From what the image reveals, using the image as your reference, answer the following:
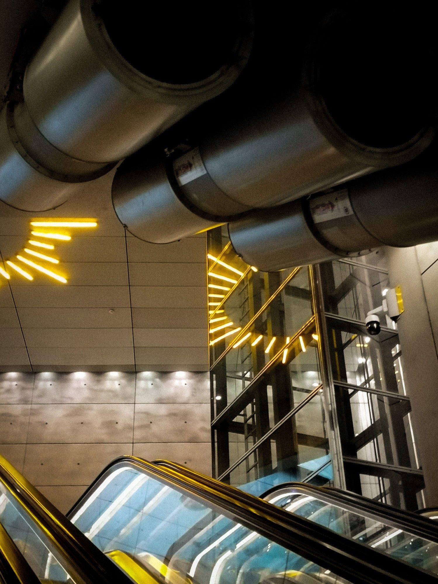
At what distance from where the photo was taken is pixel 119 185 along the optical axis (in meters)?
3.31

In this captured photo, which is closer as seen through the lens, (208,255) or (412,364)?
(412,364)

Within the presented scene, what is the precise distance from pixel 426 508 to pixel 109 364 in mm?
8291

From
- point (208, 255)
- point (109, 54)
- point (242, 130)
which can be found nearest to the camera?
point (109, 54)

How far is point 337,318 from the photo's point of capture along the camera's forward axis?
20.4 ft

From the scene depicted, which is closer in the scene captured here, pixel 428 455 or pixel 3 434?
pixel 428 455

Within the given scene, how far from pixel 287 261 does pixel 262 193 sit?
86 centimetres

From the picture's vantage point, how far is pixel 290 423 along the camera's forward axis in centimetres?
635

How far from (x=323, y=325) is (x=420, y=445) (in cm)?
158

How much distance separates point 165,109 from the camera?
7.17 feet

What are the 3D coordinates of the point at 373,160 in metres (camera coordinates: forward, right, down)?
(2.31, 0.65, -0.55)

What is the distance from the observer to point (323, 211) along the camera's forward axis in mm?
3029

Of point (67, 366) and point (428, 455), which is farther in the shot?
point (67, 366)

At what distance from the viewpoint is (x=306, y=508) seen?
12.9 feet

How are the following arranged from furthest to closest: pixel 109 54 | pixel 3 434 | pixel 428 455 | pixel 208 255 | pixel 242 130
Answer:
pixel 3 434 → pixel 208 255 → pixel 428 455 → pixel 242 130 → pixel 109 54

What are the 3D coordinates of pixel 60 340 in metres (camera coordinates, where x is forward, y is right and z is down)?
(10.38, -2.98, 0.91)

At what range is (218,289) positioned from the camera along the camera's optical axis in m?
9.04

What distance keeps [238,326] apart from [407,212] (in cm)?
584

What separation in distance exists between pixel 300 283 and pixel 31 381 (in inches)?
280

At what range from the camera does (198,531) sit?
3.33 meters

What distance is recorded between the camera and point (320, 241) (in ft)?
10.2

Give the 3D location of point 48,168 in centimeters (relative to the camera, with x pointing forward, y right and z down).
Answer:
(282, -87, -63)

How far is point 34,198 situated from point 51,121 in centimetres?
89
